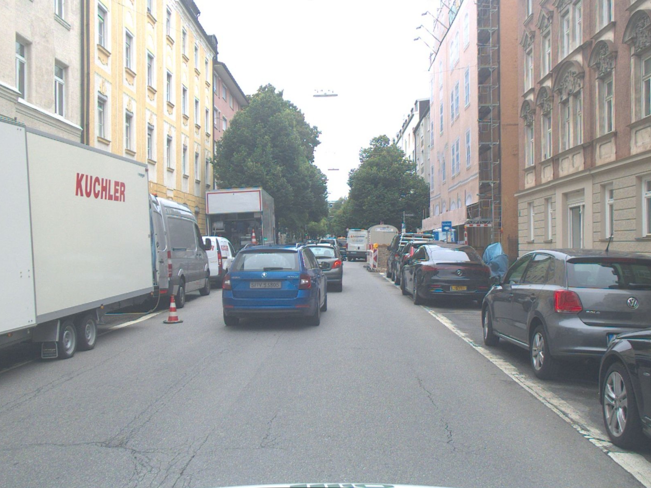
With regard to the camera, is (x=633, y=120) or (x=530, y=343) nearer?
(x=530, y=343)

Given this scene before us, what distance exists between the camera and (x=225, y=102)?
193 feet

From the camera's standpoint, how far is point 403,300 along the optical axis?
17762 millimetres

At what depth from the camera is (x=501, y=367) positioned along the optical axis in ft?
26.7

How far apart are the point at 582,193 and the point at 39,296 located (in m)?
22.0

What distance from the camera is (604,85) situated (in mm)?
22807

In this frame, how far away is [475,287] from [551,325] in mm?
8548

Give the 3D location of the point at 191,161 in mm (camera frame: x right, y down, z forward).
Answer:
(-9281, -5443, 45191)

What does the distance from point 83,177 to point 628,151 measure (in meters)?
17.3

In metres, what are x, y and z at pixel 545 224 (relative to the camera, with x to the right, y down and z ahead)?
(9.63, -0.82, 28.99)

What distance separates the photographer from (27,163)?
747cm

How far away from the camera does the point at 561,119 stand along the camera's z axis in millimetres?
26564

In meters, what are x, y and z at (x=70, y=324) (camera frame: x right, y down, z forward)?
(-3.41, 1.03, 8.70)

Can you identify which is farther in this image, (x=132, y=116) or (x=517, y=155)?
(x=517, y=155)

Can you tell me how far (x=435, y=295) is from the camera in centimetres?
1604

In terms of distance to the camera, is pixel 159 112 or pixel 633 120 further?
pixel 159 112

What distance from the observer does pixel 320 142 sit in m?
78.7

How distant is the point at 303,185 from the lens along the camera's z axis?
4972 cm

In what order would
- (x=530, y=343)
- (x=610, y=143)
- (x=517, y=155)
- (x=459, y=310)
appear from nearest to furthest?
(x=530, y=343) → (x=459, y=310) → (x=610, y=143) → (x=517, y=155)

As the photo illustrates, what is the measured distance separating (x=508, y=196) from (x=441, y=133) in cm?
1380

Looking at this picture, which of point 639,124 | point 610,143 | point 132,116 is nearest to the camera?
point 639,124

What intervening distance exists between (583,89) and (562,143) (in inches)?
113

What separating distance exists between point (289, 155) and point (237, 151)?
12.2 feet
